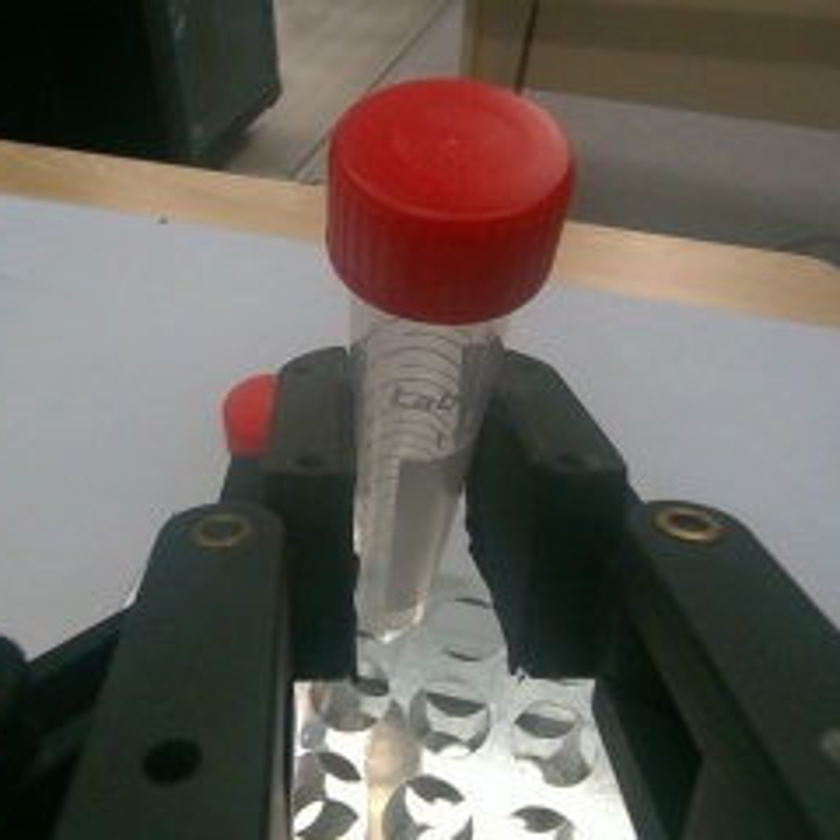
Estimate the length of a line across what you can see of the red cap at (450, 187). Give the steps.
Actual size ≈ 1.9 cm
Endpoints: (445, 320), (454, 82)
Size in pixels = √((454 - 445)² + (320 - 82)²) = 238 px
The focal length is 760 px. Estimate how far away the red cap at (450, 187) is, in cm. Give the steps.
Depth = focal length × actual size / size in pixels = 760 × 1.9 / 238 = 6.1 cm
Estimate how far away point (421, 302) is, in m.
0.061
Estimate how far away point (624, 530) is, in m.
0.074
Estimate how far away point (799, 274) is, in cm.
44.8
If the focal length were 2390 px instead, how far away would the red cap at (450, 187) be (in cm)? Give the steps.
Depth = focal length × actual size / size in pixels = 2390 × 1.9 / 238 = 19.1 cm
